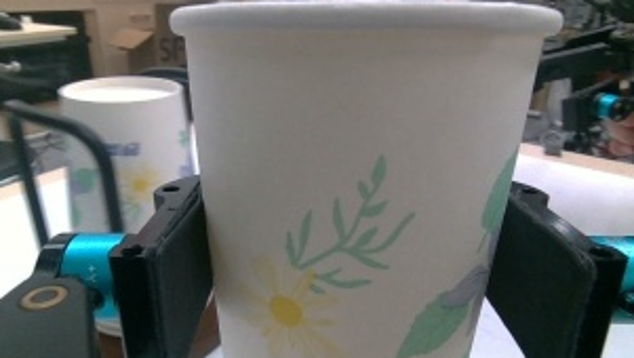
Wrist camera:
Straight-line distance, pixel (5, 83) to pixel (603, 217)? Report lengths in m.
2.61
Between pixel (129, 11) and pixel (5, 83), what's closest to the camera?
pixel (5, 83)
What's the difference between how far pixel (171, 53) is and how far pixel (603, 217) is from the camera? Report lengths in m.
2.03
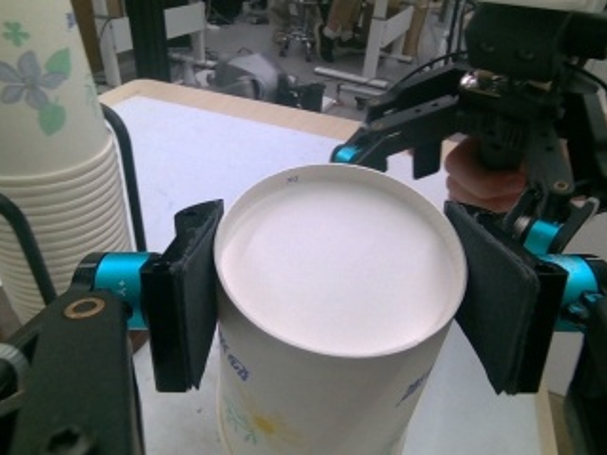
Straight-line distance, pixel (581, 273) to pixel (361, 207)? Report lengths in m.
0.05
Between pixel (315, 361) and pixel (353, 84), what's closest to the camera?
pixel (315, 361)
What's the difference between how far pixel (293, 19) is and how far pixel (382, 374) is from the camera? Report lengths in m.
3.28
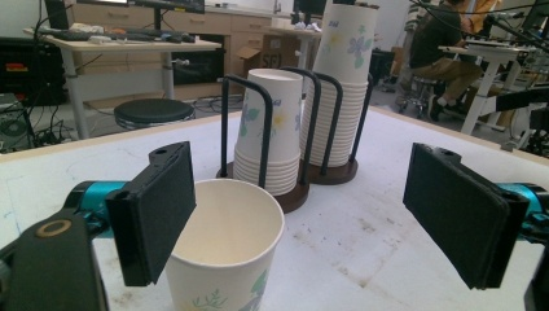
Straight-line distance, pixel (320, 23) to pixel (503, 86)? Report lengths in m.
1.97
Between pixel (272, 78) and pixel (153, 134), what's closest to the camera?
pixel (272, 78)
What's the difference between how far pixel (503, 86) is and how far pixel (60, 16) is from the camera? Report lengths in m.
1.34
